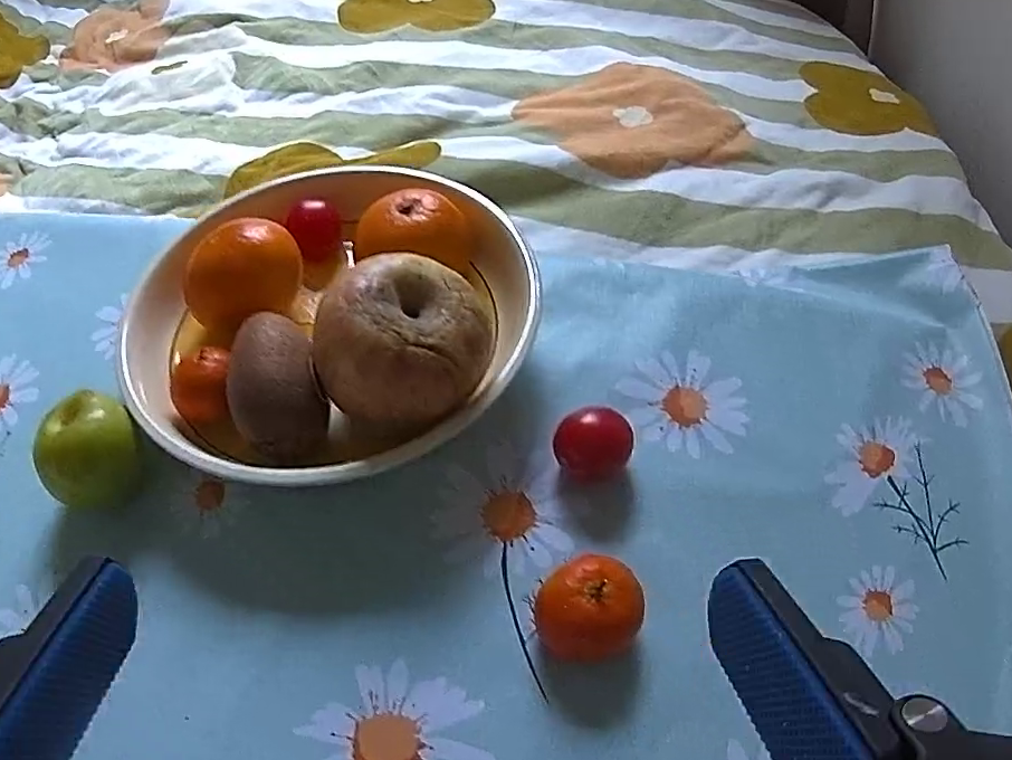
Moving the center of a region of interest from the red tomato at pixel x=591, y=444 over to the kiwi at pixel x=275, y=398, is the horizontal move to the left or right?
left
If the camera panned left, would the kiwi's distance from the centre of the view grow?
no
